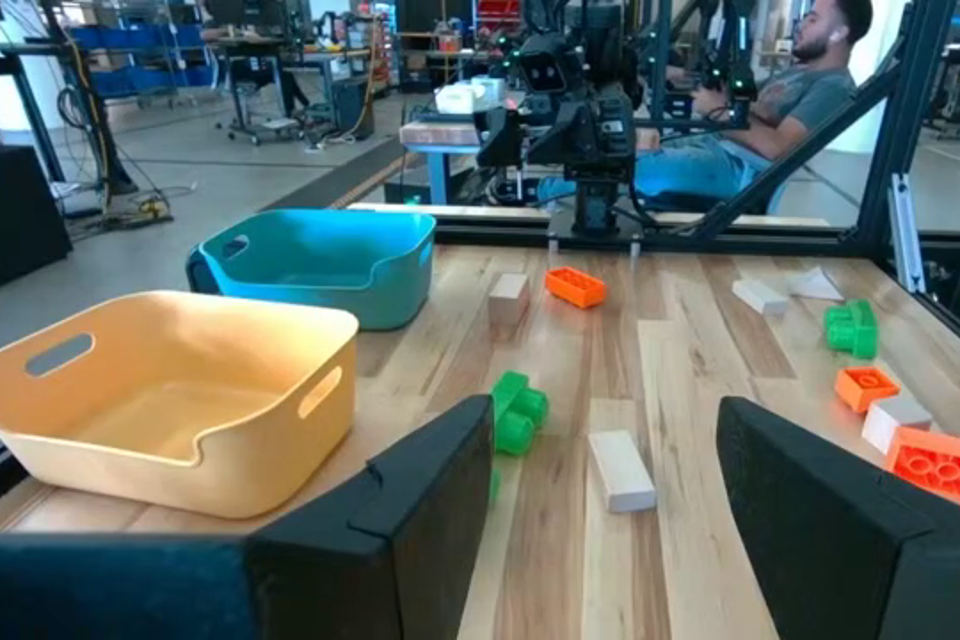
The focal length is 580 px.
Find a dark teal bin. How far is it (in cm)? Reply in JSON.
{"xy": [344, 260], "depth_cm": 65.7}
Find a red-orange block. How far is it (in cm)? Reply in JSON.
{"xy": [866, 384], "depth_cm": 44.3}
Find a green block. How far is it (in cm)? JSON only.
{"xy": [850, 320], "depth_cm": 53.3}
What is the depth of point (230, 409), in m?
0.433
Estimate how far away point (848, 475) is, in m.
0.075
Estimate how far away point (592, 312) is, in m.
0.602
